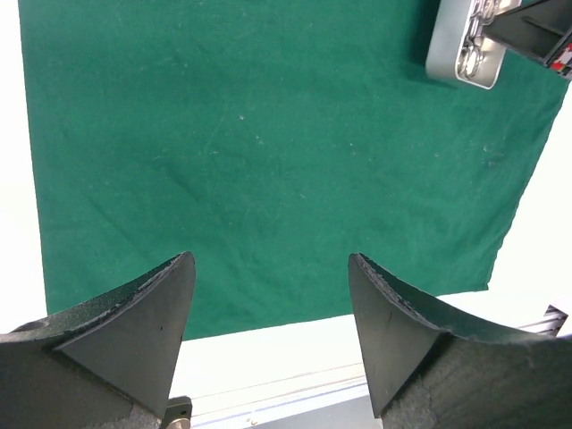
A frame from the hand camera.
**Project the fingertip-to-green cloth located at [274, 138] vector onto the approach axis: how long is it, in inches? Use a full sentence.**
Along the tool axis, the green cloth located at [274, 138] sits beyond the tool tip by 6.8 in.

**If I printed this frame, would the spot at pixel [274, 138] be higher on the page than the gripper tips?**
Yes.

